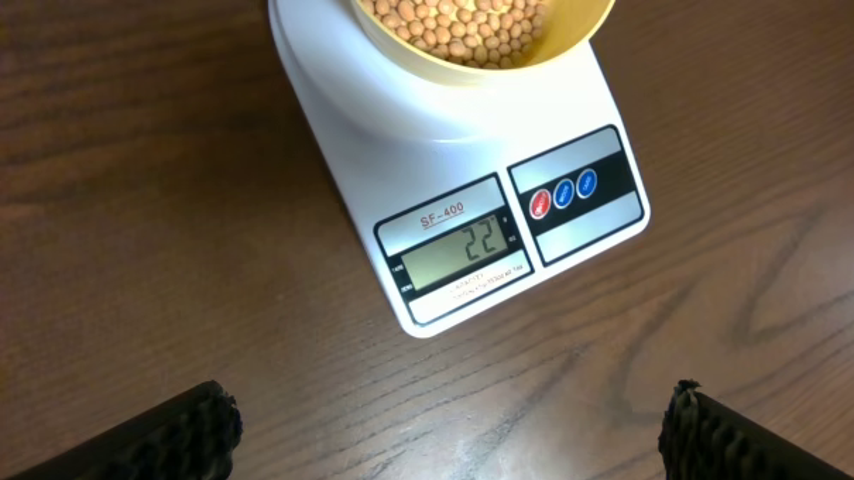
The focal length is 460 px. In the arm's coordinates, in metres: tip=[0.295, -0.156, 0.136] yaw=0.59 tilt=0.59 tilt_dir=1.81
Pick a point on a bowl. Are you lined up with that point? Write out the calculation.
Bowl: at (562, 26)
Going straight down, the gripper lands at: (390, 344)
Error right in the image: about 0.062 m
Error up in the image: about 0.140 m
Image right, in the arm's axes = (cos(yaw), sin(yaw)) = (cos(0.59), sin(0.59)) = (0.831, 0.556)
Image up, in the arm's axes = (-sin(yaw), cos(yaw)) = (-0.556, 0.831)
Move = error right * image right + error up * image up = 0.062 * (0.831, 0.556) + 0.140 * (-0.556, 0.831) = (-0.026, 0.151) m
Target = tip + move = (0.295, -0.156) + (-0.026, 0.151) = (0.269, -0.005) m
Distance to move = sqrt((-0.026)^2 + 0.151^2) = 0.153 m
Lined up (within 0.02 m)? 0.153 >= 0.02, so no
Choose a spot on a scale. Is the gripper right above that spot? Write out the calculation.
Scale: at (487, 175)
Going straight down, the gripper lands at: (390, 344)
Error right in the image: about 0.044 m
Error up in the image: about 0.085 m
Image right, in the arm's axes = (cos(yaw), sin(yaw)) = (cos(0.59), sin(0.59)) = (0.831, 0.556)
Image up, in the arm's axes = (-sin(yaw), cos(yaw)) = (-0.556, 0.831)
Move = error right * image right + error up * image up = 0.044 * (0.831, 0.556) + 0.085 * (-0.556, 0.831) = (-0.011, 0.095) m
Target = tip + move = (0.295, -0.156) + (-0.011, 0.095) = (0.284, -0.061) m
Distance to move = sqrt((-0.011)^2 + 0.095^2) = 0.096 m
Lined up (within 0.02 m)? 0.096 >= 0.02, so no
